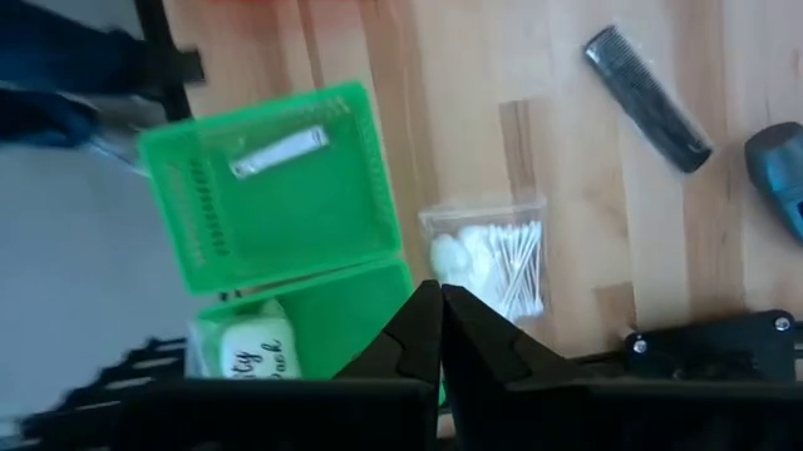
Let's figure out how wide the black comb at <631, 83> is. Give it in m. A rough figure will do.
About 0.03m
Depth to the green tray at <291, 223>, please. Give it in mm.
About 325mm
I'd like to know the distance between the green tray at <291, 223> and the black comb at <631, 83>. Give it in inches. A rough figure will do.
About 11in
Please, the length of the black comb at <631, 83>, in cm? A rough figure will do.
About 13cm
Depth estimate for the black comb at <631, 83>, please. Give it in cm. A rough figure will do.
About 30cm
